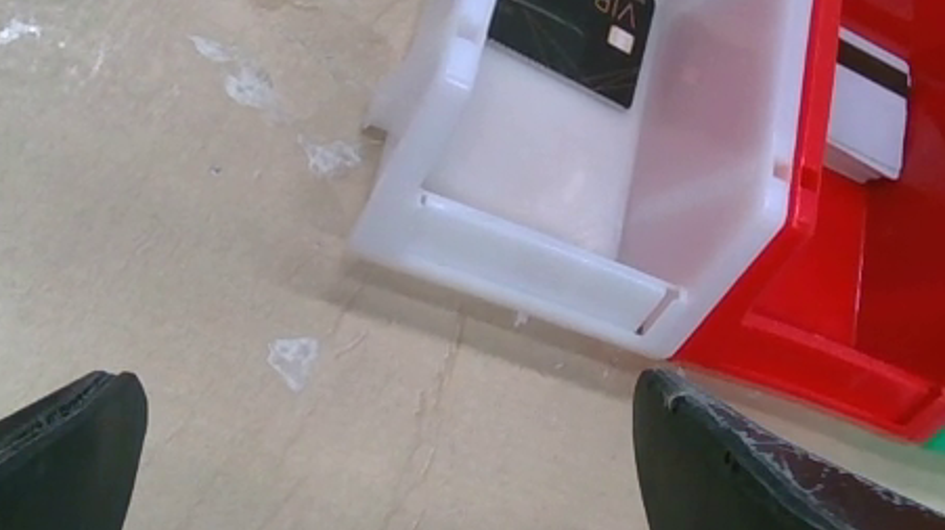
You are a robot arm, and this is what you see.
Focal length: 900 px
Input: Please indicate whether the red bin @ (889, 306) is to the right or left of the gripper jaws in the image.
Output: right
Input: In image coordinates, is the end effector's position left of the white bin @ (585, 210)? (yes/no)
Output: yes
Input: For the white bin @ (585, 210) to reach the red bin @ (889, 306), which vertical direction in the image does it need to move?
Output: down
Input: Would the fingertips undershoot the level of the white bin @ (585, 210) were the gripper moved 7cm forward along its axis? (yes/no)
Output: yes
